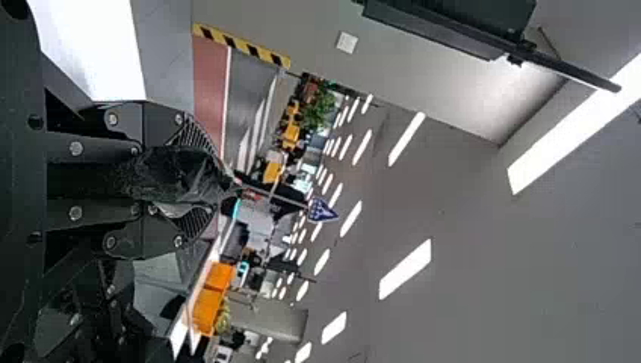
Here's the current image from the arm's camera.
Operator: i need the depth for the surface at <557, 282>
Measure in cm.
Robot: About 183.1 centimeters.
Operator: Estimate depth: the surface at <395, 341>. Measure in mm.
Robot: Roughly 3407 millimeters from the viewpoint.
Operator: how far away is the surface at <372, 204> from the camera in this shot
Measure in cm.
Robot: 578.6 centimeters.
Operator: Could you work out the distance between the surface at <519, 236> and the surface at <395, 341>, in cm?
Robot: Close to 185.1 centimeters.
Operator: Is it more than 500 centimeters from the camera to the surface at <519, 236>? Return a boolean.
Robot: false
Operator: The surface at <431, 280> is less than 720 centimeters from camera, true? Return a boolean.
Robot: true
